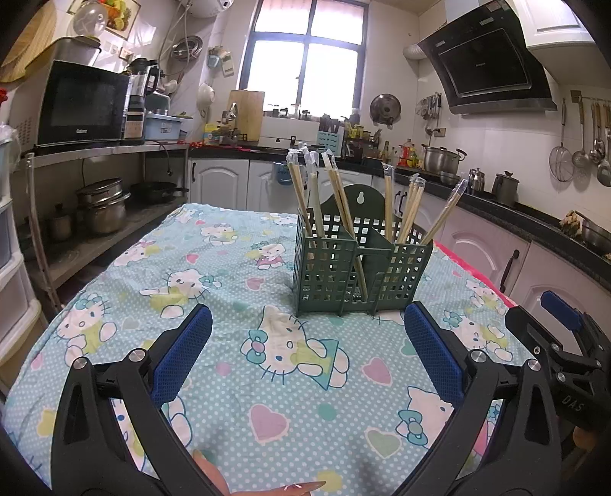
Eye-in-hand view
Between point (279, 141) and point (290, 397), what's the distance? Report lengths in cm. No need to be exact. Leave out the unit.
196
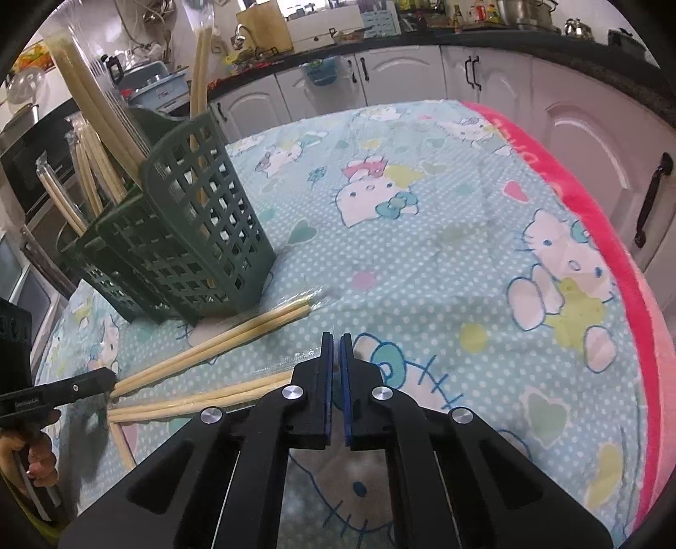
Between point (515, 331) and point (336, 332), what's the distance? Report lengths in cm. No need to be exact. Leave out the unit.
10
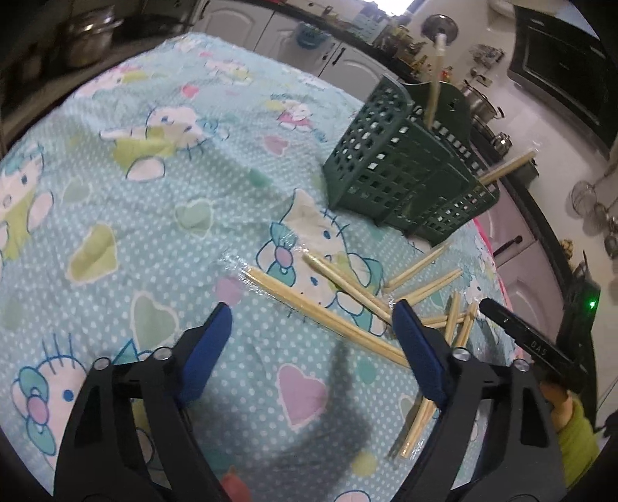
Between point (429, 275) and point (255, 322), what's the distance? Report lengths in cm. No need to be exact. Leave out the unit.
20
